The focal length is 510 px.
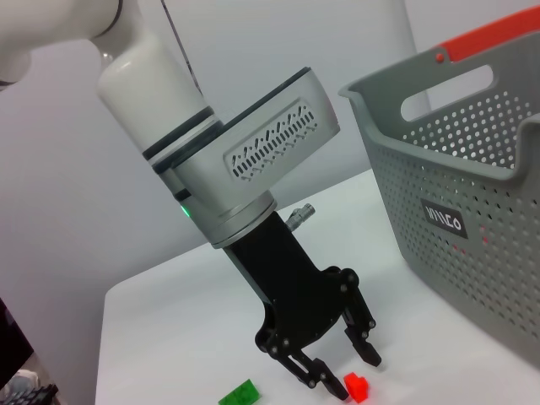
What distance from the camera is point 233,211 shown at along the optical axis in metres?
0.350

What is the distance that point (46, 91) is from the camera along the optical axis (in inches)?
28.98

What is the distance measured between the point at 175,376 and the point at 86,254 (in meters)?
0.371

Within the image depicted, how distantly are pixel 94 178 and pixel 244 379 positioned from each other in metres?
0.449

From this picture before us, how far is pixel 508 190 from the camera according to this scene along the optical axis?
0.966 feet

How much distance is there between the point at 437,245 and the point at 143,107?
255mm

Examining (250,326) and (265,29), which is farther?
(265,29)

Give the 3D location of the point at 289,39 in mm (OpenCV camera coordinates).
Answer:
(22, -261, 809)

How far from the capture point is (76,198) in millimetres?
788

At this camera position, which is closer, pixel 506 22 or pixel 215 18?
pixel 506 22

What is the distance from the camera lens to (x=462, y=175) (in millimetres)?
327

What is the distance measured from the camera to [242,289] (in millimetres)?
631

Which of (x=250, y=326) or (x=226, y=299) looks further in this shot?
(x=226, y=299)

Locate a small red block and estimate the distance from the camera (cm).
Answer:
[357,386], 39.1 cm

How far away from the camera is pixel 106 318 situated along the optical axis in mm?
706

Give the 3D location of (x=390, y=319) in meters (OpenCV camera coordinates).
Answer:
(0.106, 0.106, 0.473)

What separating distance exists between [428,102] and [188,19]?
0.419 m

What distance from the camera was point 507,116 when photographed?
0.571 meters
